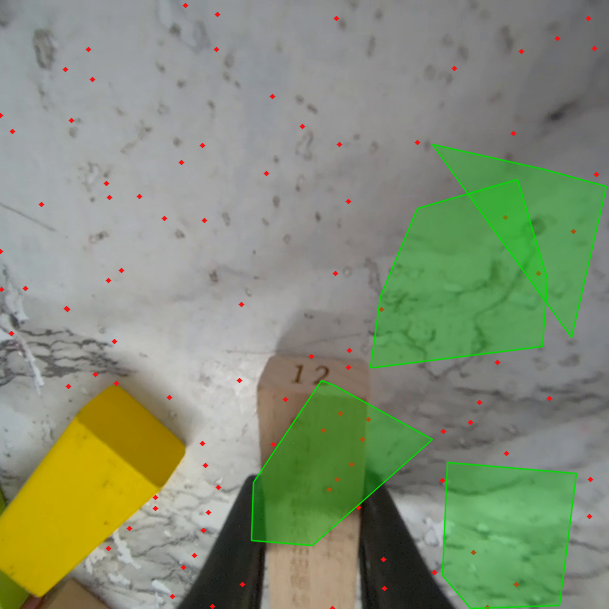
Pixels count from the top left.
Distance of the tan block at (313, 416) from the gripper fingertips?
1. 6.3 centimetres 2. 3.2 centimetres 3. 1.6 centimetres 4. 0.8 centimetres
2
